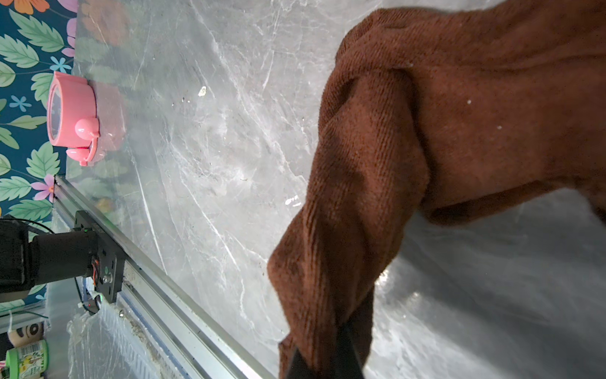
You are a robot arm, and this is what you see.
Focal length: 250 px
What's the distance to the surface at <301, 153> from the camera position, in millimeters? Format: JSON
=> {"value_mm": 174}
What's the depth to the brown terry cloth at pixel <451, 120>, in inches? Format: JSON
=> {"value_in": 4.0}
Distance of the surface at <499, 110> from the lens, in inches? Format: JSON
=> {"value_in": 3.5}
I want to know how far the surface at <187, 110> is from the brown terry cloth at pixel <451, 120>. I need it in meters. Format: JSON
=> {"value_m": 0.250}
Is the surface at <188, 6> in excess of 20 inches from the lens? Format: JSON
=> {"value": false}
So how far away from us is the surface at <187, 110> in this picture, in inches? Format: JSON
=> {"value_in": 10.4}
